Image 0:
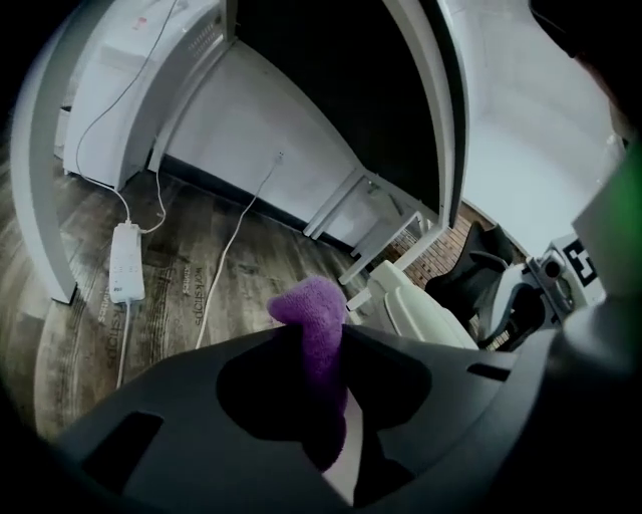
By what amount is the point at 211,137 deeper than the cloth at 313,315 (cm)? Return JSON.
{"result_cm": 45.7}
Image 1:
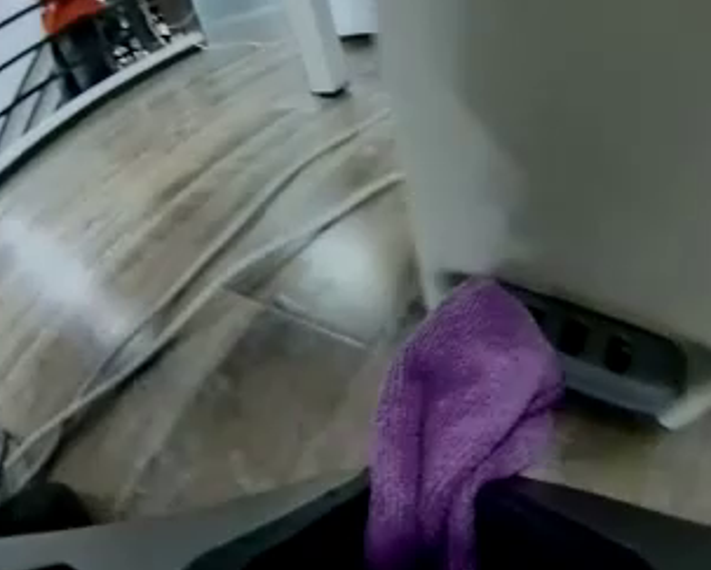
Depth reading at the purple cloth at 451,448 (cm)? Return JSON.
{"result_cm": 8.5}
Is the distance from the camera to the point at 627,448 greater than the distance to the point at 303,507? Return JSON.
{"result": true}
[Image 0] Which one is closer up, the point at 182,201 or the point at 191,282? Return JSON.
{"result": "point at 191,282"}
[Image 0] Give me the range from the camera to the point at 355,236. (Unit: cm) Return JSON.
{"result_cm": 164.5}
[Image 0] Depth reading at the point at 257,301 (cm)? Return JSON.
{"result_cm": 47.8}
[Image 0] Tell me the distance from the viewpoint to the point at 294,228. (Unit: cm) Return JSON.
{"result_cm": 120.0}
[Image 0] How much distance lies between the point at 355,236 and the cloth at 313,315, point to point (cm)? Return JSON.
{"result_cm": 161.9}
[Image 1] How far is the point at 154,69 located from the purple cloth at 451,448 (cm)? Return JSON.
{"result_cm": 223.1}
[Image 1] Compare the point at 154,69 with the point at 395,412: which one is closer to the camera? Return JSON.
{"result": "point at 395,412"}
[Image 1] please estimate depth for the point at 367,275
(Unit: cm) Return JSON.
{"result_cm": 29.2}
